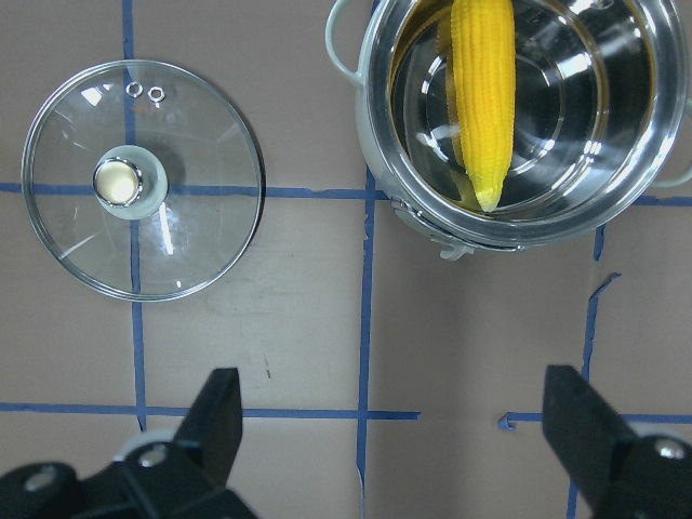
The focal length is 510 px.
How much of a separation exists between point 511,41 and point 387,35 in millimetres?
115

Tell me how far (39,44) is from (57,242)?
192 mm

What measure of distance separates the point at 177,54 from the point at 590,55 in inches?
14.90

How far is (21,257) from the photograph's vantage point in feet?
1.689

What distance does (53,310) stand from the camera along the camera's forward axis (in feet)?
1.717

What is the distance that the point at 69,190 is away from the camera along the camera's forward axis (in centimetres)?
50.4

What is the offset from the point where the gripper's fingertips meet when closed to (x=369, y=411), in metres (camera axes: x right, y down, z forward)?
(0.004, 0.127, 0.384)

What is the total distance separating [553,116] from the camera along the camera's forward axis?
46.6 centimetres

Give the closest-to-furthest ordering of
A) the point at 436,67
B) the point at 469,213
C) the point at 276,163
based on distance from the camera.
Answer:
the point at 469,213
the point at 436,67
the point at 276,163

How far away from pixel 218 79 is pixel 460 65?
0.232m

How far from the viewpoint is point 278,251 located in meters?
0.518

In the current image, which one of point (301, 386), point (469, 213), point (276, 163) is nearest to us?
point (469, 213)

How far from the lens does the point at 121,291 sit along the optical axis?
0.519m

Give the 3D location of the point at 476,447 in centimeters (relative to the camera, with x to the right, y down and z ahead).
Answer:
(13.2, 20.7, 55.1)

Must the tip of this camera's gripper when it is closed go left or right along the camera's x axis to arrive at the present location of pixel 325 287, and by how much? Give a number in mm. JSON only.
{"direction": "left", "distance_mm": 41}

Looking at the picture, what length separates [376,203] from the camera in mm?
511

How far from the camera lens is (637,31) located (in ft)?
1.261

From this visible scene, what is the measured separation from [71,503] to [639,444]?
0.112 m

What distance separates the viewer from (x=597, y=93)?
0.439 metres

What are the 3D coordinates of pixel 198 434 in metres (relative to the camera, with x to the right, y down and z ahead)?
(-0.034, 0.038, 0.109)

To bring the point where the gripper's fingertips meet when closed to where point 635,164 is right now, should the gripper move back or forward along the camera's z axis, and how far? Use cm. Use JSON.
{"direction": "forward", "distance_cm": 22.6}

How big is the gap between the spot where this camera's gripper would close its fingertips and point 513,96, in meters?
0.332

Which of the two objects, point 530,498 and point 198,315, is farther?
point 530,498

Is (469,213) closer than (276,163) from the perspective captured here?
Yes

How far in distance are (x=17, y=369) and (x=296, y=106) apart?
402 mm

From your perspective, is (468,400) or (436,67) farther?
(468,400)

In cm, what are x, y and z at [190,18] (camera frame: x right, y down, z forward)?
(-15.7, -22.9, 48.4)
